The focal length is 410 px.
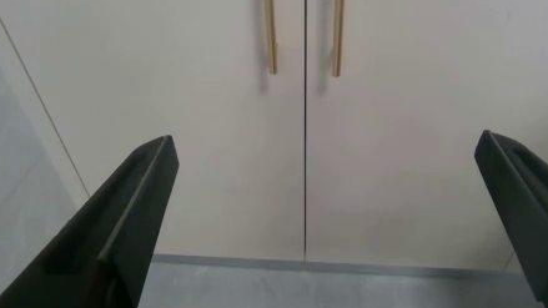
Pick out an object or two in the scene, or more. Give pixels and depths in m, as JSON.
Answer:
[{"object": "cabinet doors", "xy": [425, 124], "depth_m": 0.559}]

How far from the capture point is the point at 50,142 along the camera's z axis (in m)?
0.672

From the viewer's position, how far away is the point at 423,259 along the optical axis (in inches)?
30.20

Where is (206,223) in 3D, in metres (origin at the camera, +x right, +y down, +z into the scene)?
(-0.128, 0.132, 0.765)

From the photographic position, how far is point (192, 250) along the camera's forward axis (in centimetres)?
82.4

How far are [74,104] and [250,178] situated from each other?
11.31 inches

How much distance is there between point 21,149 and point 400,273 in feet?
2.520

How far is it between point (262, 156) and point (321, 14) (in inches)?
9.61

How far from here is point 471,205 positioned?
65.5 cm

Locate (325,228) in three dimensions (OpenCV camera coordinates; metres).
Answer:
(0.094, 0.139, 0.739)

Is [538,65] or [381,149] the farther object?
[381,149]

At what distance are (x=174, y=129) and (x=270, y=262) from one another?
1.436 feet

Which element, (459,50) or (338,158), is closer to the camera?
(459,50)

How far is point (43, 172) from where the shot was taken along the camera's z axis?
0.680m

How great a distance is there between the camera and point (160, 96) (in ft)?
1.914

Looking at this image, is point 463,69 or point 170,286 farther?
point 170,286

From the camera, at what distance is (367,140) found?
589 millimetres

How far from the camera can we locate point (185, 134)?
62.3cm
